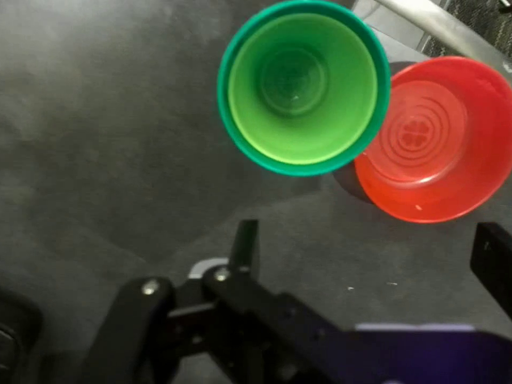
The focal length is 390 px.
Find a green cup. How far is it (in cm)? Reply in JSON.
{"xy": [303, 84], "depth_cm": 28.3}
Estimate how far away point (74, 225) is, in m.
0.325
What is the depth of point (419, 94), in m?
0.311
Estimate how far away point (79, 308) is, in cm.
34.9
